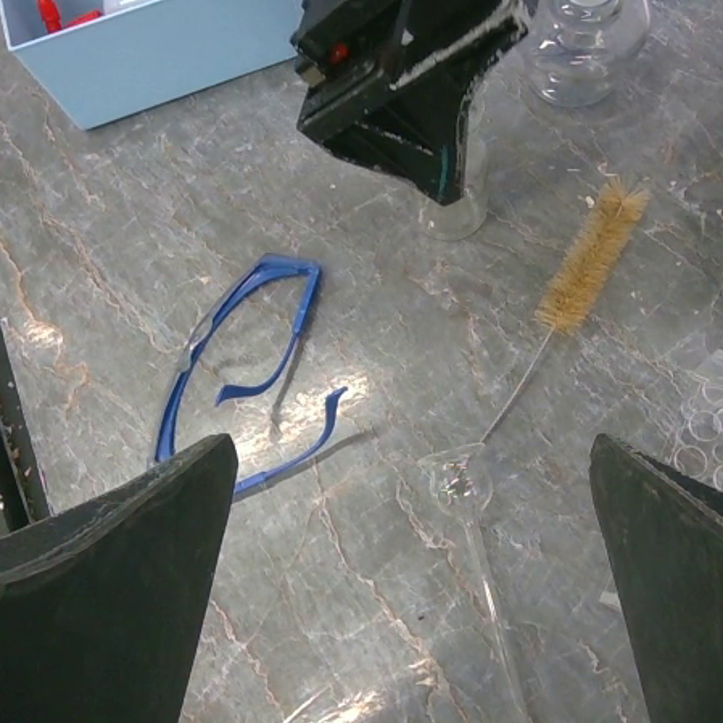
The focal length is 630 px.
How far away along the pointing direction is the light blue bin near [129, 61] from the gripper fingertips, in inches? About 12.1 inches, forward only.
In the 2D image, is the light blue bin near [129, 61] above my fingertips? Yes.
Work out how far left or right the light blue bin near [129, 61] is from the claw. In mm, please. Just about 171 millimeters to the left.
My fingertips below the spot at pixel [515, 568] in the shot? No.
